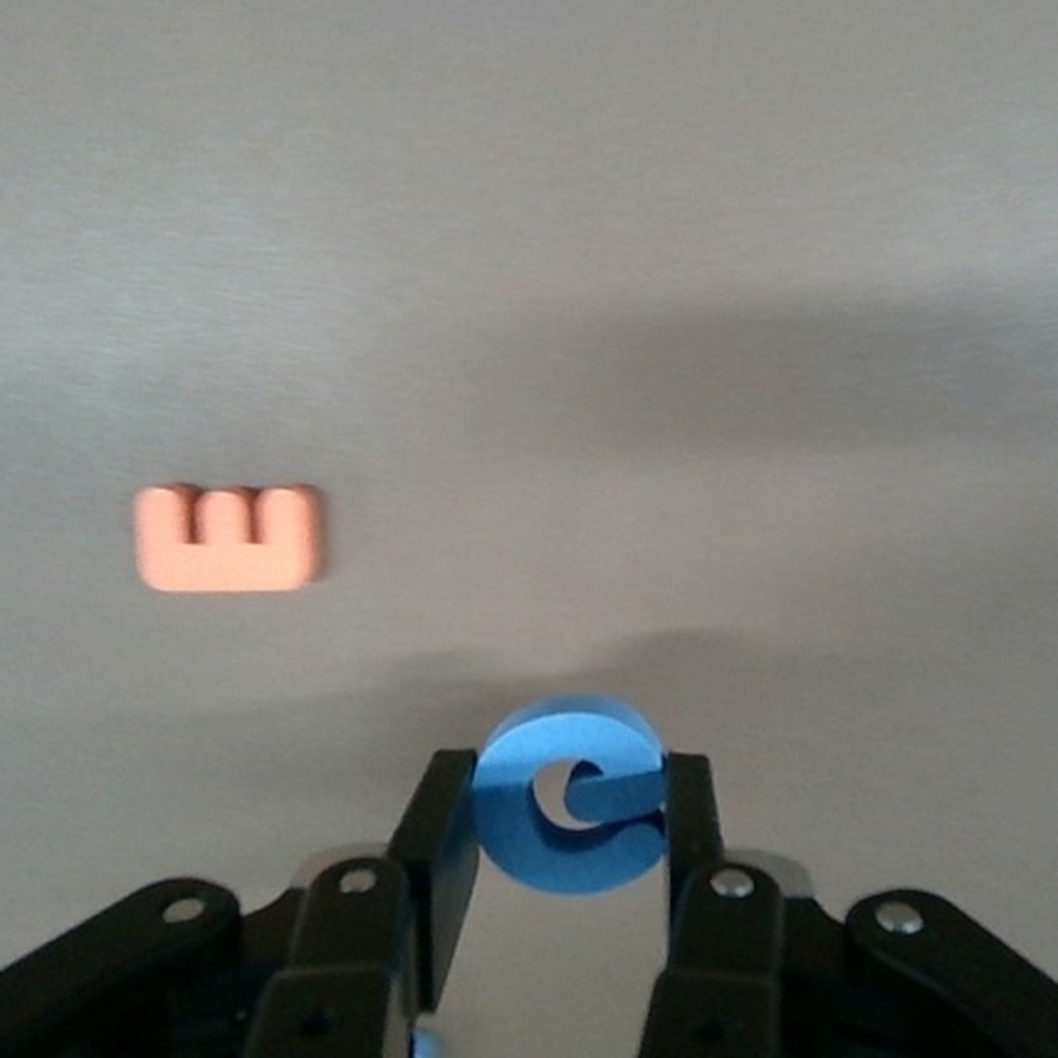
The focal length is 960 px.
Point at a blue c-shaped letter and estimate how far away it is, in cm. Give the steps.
Position in the image: (601, 735)
Opposite edges: (568, 698), (568, 893)
Apparent size = 893 − 698 = 195 px
Real size ≈ 3.1 cm
Distance = focal length × real size ÷ apparent size = 960 × 3.1 ÷ 195 = 15.3 cm
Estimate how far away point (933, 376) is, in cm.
19.5
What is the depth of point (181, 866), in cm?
20.0
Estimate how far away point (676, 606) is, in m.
0.199
